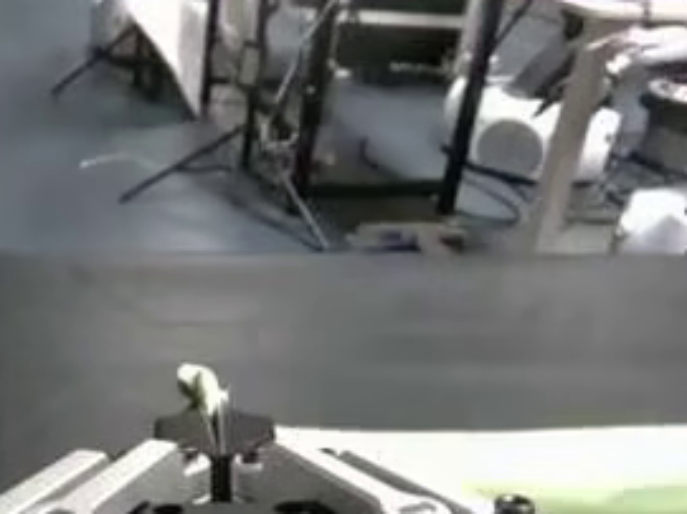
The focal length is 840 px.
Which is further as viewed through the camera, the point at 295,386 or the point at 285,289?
the point at 285,289

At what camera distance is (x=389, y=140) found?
316.8 cm

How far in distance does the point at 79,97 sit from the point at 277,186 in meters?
1.050

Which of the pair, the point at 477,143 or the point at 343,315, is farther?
the point at 477,143

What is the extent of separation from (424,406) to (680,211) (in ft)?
6.047

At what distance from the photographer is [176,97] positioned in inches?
128.93

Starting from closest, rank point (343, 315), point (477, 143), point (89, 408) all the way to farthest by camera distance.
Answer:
point (89, 408) → point (343, 315) → point (477, 143)

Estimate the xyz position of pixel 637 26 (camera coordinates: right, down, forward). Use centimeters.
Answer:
(49.6, -40.1, 154.8)

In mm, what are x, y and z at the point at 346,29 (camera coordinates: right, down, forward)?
(-2, -1059, 3908)

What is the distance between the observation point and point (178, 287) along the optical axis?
46.7cm

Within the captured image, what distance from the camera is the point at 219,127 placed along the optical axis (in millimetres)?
3053

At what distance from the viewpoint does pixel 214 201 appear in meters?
2.473

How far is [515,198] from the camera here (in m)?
2.793

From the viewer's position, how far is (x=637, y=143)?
10.524ft

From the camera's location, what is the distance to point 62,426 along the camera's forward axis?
35.2 cm

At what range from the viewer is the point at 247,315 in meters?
0.458

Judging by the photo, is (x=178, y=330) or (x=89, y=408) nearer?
(x=89, y=408)

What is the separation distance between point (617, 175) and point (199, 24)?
163.0cm

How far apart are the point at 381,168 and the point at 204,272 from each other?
2.451 m

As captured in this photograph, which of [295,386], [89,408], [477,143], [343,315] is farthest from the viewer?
[477,143]

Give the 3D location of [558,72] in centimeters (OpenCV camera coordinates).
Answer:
(67.3, -59.8, 284.1)

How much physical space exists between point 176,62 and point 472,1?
1.498 metres

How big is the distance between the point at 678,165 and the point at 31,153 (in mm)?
2193
